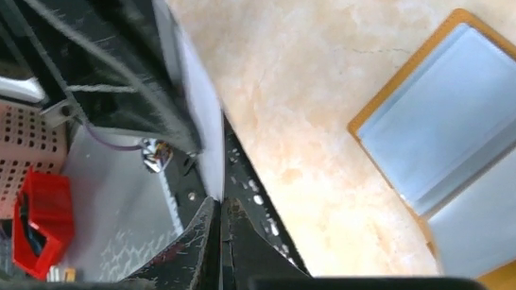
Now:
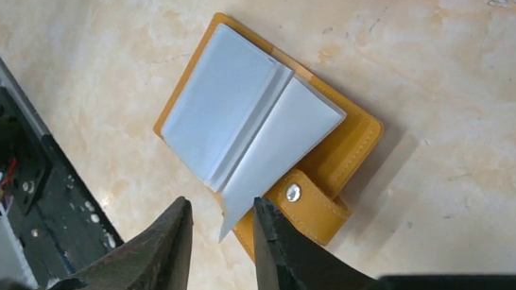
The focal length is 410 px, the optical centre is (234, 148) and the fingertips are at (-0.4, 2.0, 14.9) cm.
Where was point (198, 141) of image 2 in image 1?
[407, 154]
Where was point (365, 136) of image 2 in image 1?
out of view
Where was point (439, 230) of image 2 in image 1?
out of view
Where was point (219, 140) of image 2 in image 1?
[437, 161]
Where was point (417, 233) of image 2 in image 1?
out of view
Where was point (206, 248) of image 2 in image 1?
[393, 273]
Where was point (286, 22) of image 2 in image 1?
out of view
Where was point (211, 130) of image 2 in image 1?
[427, 147]
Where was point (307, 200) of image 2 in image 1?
out of view
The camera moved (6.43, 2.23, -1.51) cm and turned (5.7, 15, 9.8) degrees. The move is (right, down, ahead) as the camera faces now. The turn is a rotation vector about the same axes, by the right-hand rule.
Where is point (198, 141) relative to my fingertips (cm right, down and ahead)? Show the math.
Same point in image 1: (407, 154)
Lens distortion: small
With the camera's turn undone = (407, 154) rotated by (-5.7, -15, -9.8) degrees = (293, 174)
Parallax in x = 293 − 198 = 95 px
Pixels from centre = 293 − 234 = 59 px
Depth = (focal length × move right − pixels from centre × move ahead) / parallax = (410 × 6.43 − 59 × (-1.51)) / 95 = (2636.3 − (-89.09)) / 95 = 2725.39 / 95 = 28.7 cm
Right of the camera = (x − centre x) × depth / focal length = (198 − 234) × 28.7 / 410 = -2.5 cm
Down from the camera = (y − centre y) × depth / focal length = (141 − 148) × 28.7 / 410 = -0.5 cm
From the fingertips = (right, down, depth) − fingertips = (-2.5, -0.5, 28.7) − (-0.4, 2.0, 14.9) = (-2.1, -2.5, 13.8) cm
Would closing now pinch that exact spot? no
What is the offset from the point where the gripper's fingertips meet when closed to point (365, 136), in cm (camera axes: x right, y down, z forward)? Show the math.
Same point in image 1: out of view, so can't triangulate
Depth ≈ 19.7 cm
Right of the camera = (x − centre x) × depth / focal length = (365 − 234) × 19.7 / 410 = 6.3 cm
Down from the camera = (y − centre y) × depth / focal length = (136 − 148) × 19.7 / 410 = -0.6 cm
From the fingertips = (right, down, depth) − fingertips = (6.3, -0.6, 19.7) − (-0.4, 2.0, 14.9) = (6.7, -2.6, 4.8) cm
Would closing now pinch that exact spot? no
